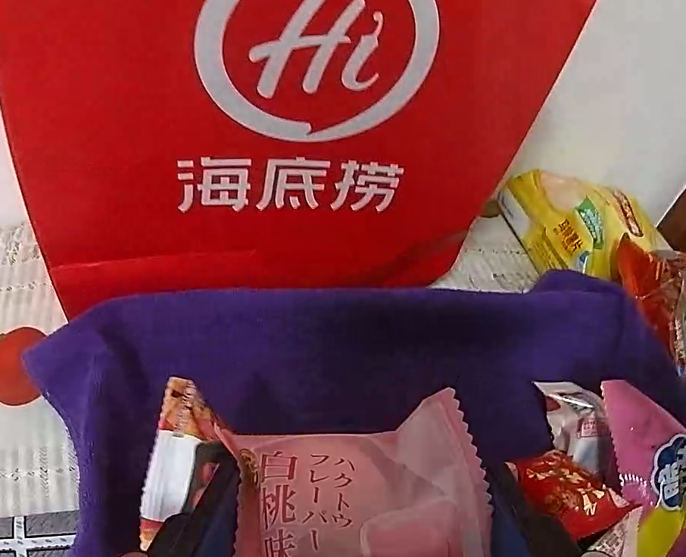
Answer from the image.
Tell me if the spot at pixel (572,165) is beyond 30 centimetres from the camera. Yes
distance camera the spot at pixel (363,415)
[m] 0.214 metres
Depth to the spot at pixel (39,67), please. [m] 0.117 metres
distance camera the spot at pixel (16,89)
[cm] 11.9 centimetres
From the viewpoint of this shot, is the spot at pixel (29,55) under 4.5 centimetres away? No
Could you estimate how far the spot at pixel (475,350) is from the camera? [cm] 25.0 centimetres
